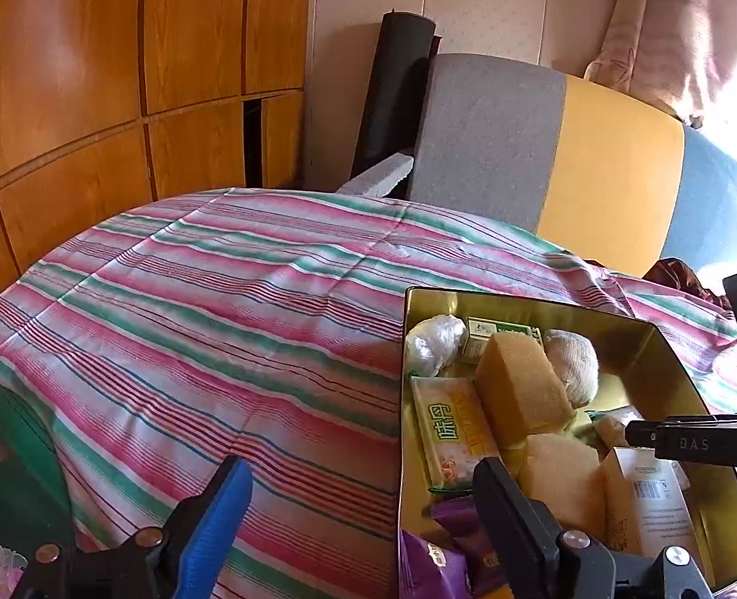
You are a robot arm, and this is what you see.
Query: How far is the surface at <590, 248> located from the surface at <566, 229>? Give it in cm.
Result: Around 8.8 cm, point to point.
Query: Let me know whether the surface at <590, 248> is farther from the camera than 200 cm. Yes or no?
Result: No.
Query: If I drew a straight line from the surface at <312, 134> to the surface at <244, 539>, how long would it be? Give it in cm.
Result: Estimated: 143.3 cm.
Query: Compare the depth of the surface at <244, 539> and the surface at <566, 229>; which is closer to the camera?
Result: The surface at <244, 539> is closer.
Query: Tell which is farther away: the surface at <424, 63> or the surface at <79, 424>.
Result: The surface at <424, 63>.
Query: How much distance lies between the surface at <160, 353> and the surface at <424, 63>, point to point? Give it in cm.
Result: Somewhere around 111.1 cm.
